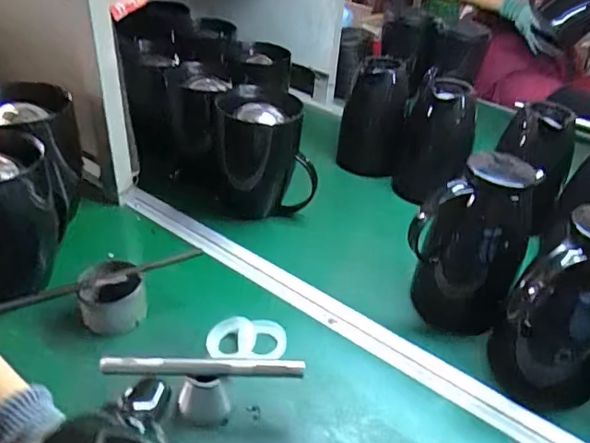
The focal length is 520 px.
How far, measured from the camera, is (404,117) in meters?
0.979

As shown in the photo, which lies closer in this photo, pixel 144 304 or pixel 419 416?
pixel 419 416

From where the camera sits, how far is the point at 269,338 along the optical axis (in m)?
0.637

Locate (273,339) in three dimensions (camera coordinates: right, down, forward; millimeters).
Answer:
(-26, 145, 637)

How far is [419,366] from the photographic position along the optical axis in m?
0.619

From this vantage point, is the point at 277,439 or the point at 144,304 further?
the point at 144,304

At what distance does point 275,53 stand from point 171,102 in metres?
0.232

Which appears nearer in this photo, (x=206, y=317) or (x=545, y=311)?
(x=545, y=311)

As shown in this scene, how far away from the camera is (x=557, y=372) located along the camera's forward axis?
1.942ft

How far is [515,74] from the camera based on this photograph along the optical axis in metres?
1.436

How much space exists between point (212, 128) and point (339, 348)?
38.6cm

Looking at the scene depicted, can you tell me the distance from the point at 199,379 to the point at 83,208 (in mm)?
418

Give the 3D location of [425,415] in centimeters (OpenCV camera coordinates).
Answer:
(14.5, 21.6, 56.9)

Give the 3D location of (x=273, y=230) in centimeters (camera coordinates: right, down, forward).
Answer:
(-3.4, 1.4, 81.6)

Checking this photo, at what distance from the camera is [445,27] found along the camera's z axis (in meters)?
1.155

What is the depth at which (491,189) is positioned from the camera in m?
0.594

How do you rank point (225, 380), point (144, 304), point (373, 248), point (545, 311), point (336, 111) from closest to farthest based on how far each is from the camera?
point (225, 380) < point (545, 311) < point (144, 304) < point (373, 248) < point (336, 111)

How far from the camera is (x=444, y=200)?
1.966 ft

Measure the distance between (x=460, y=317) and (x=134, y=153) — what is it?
562mm

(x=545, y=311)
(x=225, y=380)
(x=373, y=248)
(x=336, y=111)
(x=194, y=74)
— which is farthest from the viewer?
(x=336, y=111)

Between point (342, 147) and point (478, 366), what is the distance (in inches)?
23.71

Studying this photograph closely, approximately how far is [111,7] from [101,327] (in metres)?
0.419

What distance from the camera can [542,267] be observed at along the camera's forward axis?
1.684ft
